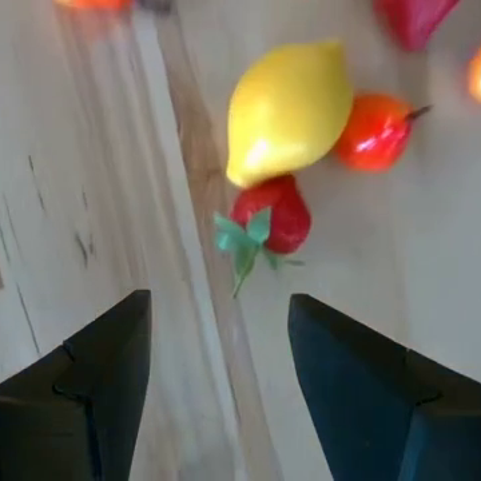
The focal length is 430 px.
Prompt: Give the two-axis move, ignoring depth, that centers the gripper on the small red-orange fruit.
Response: 0.064m right; 0.040m up

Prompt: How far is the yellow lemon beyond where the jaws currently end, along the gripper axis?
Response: 0.061m

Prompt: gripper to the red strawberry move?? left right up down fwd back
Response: 0.025m right; 0.008m up; 0.064m forward

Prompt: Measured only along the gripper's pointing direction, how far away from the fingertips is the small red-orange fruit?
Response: 0.074m

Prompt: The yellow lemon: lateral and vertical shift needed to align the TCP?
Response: 0.027m right; 0.048m up

